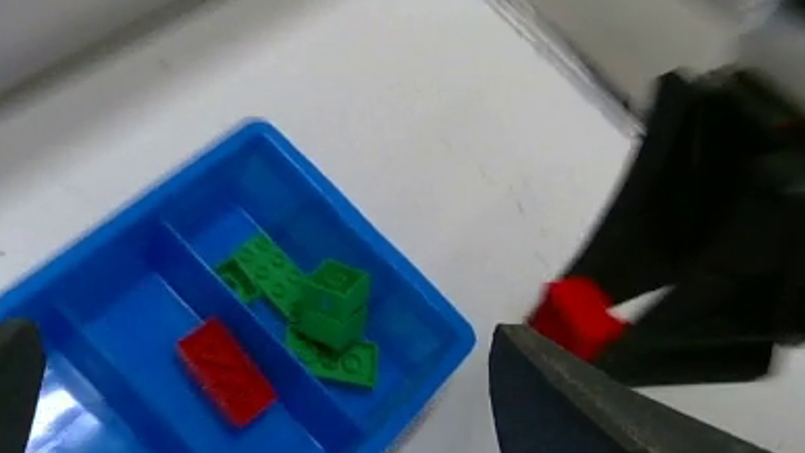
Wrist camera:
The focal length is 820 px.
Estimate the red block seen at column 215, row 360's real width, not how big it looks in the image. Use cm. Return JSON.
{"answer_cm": 3.5}
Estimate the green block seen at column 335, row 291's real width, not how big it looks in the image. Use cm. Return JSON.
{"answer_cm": 4.1}
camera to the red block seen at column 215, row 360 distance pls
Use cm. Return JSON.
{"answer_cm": 50.1}
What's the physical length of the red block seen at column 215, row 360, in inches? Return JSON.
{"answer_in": 2.5}
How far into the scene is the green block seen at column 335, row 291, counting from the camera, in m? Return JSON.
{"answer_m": 0.510}
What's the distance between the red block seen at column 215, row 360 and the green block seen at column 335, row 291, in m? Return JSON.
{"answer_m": 0.086}
